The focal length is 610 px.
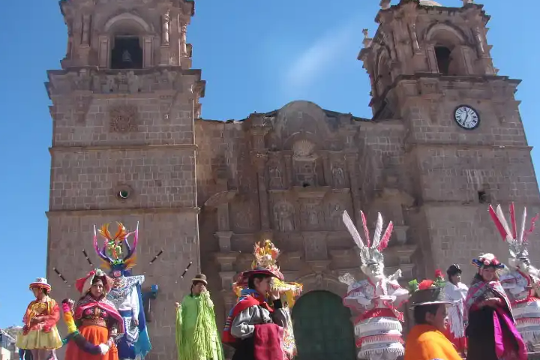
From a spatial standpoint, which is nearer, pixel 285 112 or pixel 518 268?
pixel 518 268

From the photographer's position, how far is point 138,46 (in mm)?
20029

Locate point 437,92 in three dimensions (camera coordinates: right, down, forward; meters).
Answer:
(5.19, -2.70, 18.71)

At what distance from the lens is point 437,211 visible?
17.2 m

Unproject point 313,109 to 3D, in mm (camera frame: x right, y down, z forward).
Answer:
(1339, -2199, 18853)

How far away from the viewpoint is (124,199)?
16500mm

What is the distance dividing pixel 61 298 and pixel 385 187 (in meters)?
9.11

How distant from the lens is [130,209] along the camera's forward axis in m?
16.2

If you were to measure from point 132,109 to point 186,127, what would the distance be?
5.39ft

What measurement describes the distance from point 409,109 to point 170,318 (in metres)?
9.43

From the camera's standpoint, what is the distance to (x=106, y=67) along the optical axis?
18116 mm

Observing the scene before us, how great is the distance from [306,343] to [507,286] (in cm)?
682

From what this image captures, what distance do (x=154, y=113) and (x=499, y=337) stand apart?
12.5 meters

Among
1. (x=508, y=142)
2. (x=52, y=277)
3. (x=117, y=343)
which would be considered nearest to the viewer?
(x=117, y=343)

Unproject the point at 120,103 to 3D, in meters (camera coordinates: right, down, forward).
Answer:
(-4.30, -2.19, 17.60)

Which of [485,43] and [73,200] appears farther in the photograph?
[485,43]

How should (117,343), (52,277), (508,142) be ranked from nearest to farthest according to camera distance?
(117,343) < (52,277) < (508,142)

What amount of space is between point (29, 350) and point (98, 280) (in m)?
5.50

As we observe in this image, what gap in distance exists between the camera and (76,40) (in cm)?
1841

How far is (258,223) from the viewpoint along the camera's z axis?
1733 centimetres

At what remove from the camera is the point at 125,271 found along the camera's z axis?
38.0 feet

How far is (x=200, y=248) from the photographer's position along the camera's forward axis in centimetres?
1681

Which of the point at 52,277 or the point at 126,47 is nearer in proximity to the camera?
the point at 52,277
